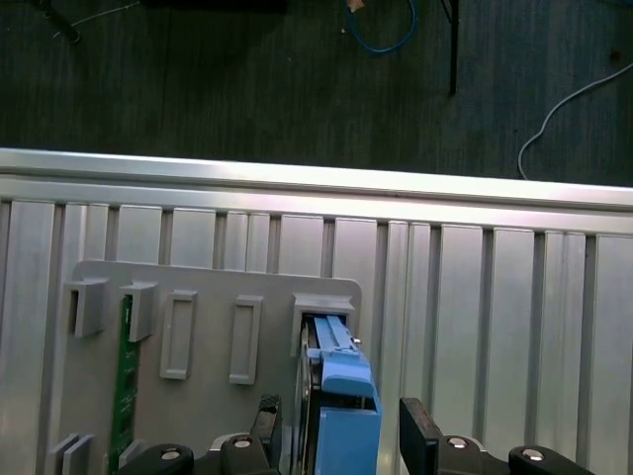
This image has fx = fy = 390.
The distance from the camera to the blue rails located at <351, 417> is thirteen centimetres.
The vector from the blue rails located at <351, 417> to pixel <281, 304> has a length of fifteen centimetres.
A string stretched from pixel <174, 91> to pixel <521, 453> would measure one hundred nineteen centimetres.
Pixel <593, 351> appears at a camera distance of twenty-nine centimetres.
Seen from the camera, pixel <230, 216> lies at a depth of twenty-eight centimetres.
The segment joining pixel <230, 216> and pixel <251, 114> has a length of eighty-nine centimetres.
